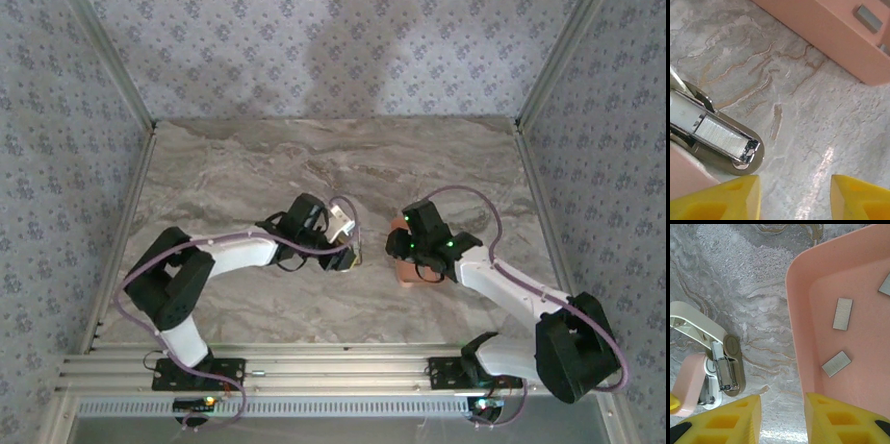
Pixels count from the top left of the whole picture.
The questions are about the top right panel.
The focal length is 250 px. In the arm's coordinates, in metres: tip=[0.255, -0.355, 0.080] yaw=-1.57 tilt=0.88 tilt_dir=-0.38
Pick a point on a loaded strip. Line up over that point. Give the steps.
Loaded strip: at (722, 136)
Where the gripper would land: (752, 188)
Offset right in the image ≈ -0.023 m
Offset up in the image ≈ 0.025 m
Image right, in the arm's axes = (cos(yaw), sin(yaw)) = (cos(-1.57), sin(-1.57)) = (0.001, -1.000)
Image up, in the arm's axes = (-sin(yaw), cos(yaw)) = (1.000, 0.001)
Move = offset right × image right + offset up × image up = -0.023 × (0.001, -1.000) + 0.025 × (1.000, 0.001) = (0.025, 0.023) m
Goal = tip + move = (0.255, -0.355) + (0.025, 0.023) = (0.280, -0.332) m
Distance to move = √(0.025² + 0.023²) = 0.034 m
Lined up before the move (within 0.02 m)? 0.034 ≥ 0.02, so no
